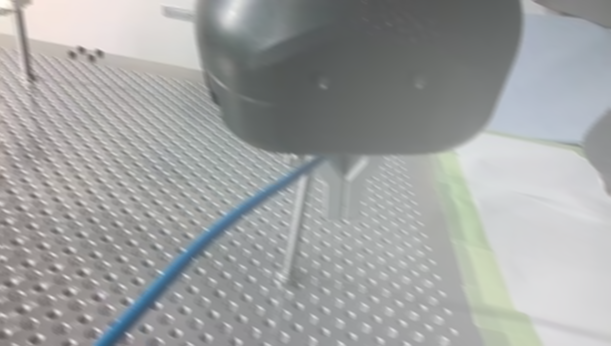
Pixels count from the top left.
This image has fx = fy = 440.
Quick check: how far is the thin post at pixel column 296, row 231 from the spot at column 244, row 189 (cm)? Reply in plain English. They're about 14.2 centimetres apart.
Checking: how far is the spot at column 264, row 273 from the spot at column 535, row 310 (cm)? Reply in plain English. ~23.4 centimetres
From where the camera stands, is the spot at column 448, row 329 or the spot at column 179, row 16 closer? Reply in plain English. The closer one is the spot at column 448, row 329.
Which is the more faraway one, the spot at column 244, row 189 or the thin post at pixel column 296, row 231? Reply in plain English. The spot at column 244, row 189, I'd say.
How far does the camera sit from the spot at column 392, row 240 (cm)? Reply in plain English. 42.5 centimetres from the camera.
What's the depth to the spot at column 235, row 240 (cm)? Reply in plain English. It's 38.4 centimetres away.
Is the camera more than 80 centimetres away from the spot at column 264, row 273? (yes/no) no
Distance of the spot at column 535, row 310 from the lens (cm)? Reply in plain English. Estimated at 37.7 centimetres.
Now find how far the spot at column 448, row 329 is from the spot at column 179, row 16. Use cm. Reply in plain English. Around 104.9 centimetres.
